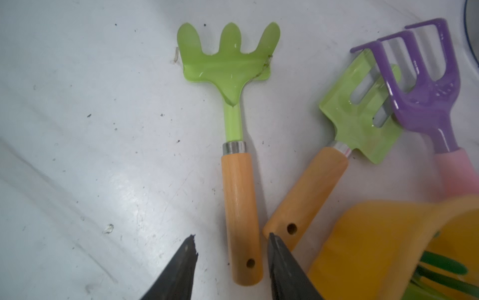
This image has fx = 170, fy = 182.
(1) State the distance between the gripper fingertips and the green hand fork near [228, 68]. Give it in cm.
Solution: approximately 11.9 cm
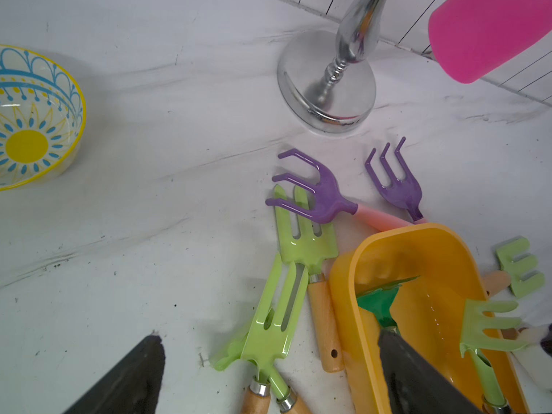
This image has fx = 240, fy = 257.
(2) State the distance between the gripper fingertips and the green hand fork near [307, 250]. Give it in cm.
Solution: approximately 18.7 cm
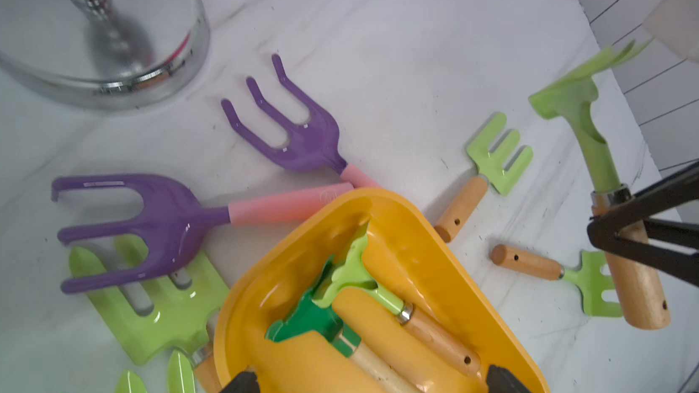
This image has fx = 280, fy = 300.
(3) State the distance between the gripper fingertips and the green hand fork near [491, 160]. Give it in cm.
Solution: approximately 29.7 cm
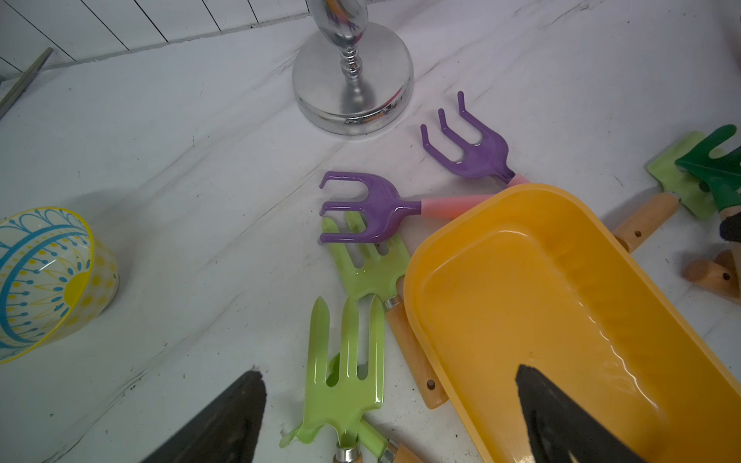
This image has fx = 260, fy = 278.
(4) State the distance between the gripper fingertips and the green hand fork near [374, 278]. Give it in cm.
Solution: approximately 15.0 cm
